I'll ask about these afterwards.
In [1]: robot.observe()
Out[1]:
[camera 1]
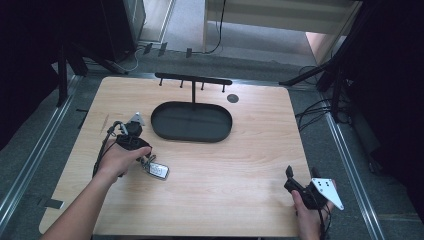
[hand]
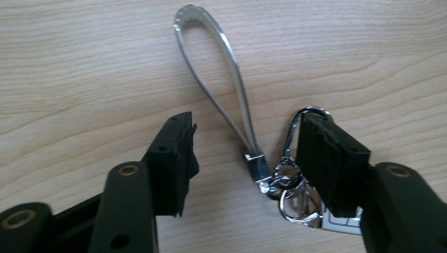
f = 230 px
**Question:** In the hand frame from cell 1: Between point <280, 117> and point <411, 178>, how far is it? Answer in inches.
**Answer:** 2.6

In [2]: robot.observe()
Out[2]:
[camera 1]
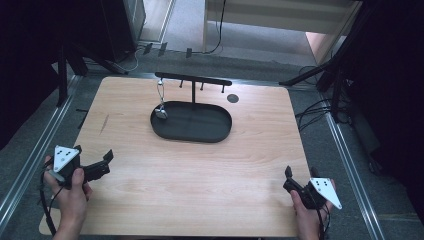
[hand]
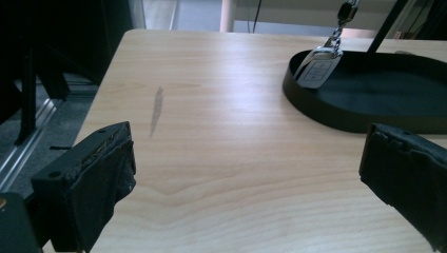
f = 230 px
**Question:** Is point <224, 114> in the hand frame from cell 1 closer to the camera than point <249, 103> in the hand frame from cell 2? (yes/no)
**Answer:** Yes

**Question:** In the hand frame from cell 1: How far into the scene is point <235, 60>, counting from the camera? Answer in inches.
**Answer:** 4.6

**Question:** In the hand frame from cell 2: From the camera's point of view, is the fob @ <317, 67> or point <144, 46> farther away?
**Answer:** point <144, 46>

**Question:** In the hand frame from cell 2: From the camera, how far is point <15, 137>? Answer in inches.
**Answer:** 40.1

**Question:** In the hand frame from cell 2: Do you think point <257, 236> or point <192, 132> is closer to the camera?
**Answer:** point <257, 236>

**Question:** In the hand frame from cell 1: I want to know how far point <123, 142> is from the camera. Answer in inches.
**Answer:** 4.7

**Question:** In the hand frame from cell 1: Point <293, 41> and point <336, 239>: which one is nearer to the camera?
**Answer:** point <293, 41>

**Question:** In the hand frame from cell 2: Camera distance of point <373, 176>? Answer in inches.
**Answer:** 3.3

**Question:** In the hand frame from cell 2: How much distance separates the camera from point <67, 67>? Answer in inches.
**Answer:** 47.3

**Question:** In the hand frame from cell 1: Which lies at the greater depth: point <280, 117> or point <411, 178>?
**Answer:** point <280, 117>

